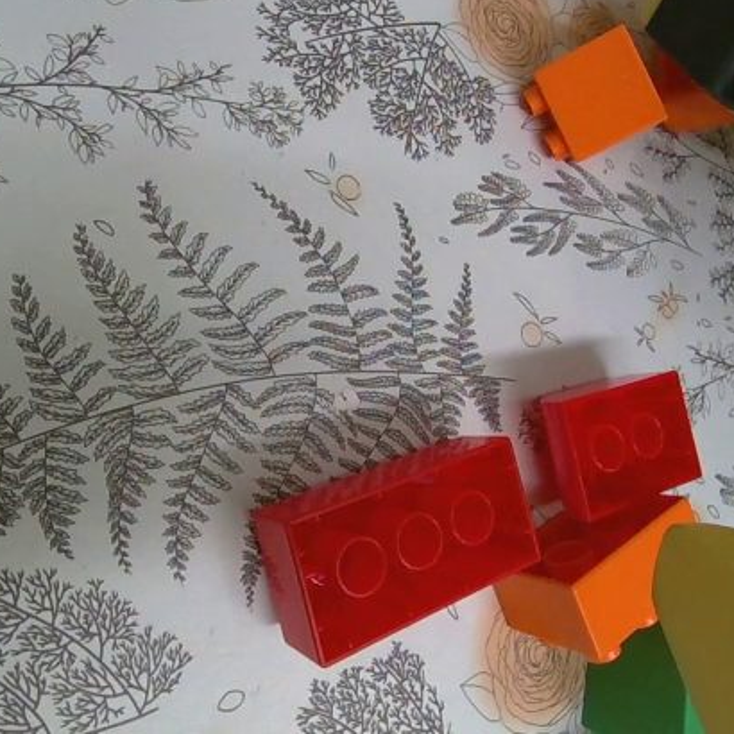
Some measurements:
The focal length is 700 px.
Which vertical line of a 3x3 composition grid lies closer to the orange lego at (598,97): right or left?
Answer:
right
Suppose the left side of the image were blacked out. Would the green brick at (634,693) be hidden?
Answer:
no
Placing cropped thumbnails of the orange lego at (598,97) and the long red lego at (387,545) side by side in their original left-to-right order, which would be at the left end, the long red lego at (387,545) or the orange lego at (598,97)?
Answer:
the long red lego
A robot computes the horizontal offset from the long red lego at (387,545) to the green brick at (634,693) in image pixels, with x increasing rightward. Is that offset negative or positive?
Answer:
positive
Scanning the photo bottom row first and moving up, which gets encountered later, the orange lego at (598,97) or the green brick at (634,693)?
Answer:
the orange lego
